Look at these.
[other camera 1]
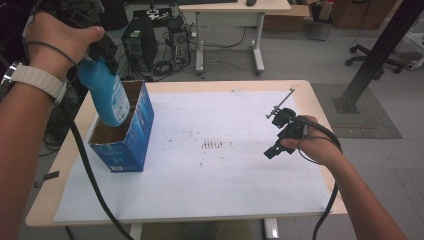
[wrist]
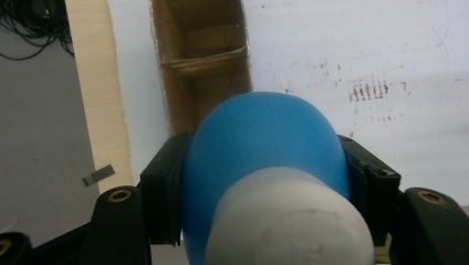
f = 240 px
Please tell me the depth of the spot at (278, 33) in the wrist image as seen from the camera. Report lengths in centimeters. About 43.1 centimetres from the camera.
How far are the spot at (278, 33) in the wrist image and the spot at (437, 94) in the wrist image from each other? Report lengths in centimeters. Around 31.2 centimetres.
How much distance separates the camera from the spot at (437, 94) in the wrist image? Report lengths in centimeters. Somewhere near 43.5 centimetres.
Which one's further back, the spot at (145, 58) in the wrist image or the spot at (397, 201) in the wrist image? I'd go with the spot at (145, 58) in the wrist image.
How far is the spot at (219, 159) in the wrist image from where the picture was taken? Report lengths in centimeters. I'd say 7.6 centimetres.
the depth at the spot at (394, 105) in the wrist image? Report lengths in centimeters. Roughly 43.8 centimetres.
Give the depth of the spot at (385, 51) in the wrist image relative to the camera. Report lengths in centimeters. Roughly 43.1 centimetres from the viewpoint.
